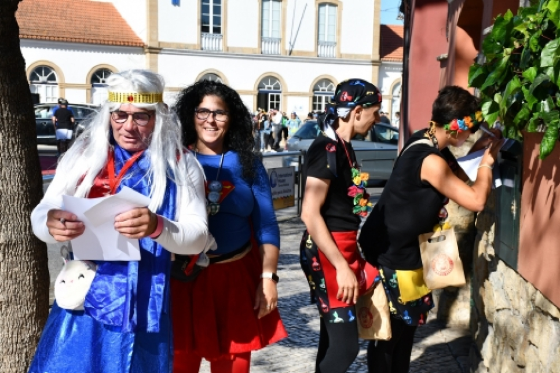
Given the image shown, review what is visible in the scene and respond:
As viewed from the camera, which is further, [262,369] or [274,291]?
[262,369]

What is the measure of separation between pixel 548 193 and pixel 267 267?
1329mm

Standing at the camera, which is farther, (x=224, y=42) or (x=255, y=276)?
(x=224, y=42)

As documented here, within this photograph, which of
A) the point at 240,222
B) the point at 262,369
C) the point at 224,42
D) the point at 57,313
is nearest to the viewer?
the point at 57,313

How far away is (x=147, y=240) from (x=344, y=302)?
1216 millimetres

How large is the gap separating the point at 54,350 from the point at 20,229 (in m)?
1.69

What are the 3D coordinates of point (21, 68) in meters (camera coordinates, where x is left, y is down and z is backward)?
(1.50, -0.69, -3.92)

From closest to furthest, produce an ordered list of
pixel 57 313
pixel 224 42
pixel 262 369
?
pixel 57 313 → pixel 262 369 → pixel 224 42

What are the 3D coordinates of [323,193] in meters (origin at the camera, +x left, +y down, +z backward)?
(-0.21, 0.04, -3.32)

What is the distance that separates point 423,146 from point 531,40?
0.90m

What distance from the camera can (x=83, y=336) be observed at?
2.51m

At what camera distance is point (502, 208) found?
13.0ft

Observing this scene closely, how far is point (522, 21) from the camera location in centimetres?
288

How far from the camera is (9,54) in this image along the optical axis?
3.79 metres

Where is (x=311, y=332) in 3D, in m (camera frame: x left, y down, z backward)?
(-0.26, 1.20, -5.55)

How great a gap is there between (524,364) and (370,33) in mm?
36856

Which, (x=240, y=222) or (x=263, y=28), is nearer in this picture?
(x=240, y=222)

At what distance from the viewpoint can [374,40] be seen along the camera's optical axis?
38.7 metres

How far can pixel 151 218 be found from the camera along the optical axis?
2338 millimetres

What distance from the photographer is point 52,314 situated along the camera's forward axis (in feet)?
8.48

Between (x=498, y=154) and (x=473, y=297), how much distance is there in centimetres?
142

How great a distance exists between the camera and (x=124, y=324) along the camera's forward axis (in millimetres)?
2480

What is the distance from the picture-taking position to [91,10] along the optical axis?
35875mm
